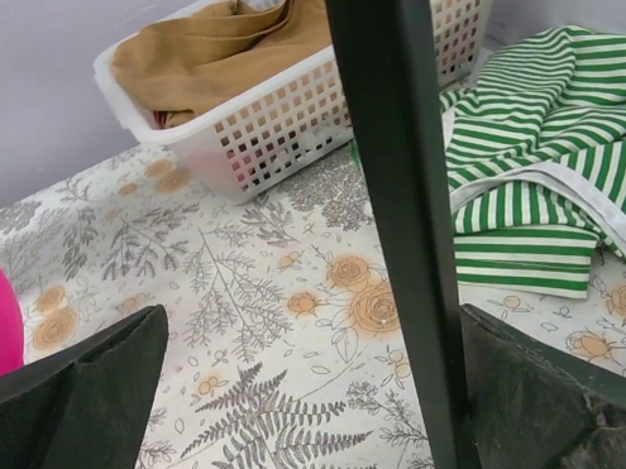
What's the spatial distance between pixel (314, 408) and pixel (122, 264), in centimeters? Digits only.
23.4
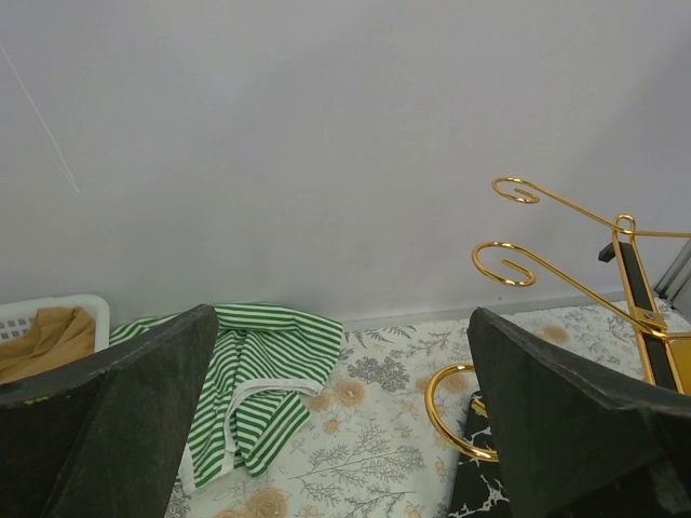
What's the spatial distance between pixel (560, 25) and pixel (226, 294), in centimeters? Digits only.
52.3
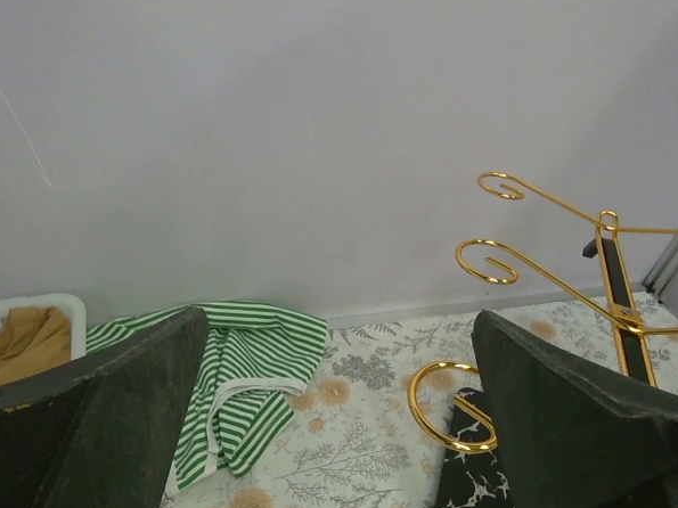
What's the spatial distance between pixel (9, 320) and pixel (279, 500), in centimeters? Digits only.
35.6
